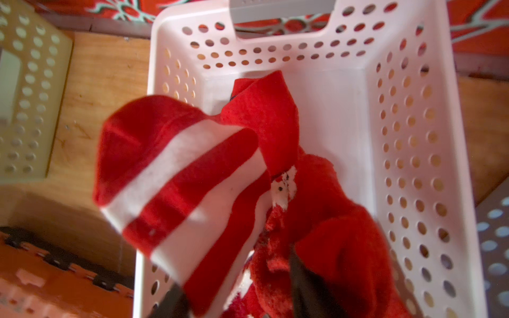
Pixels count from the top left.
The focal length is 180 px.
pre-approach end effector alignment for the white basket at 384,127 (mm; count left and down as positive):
[-128, -34]
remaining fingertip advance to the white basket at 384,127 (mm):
101
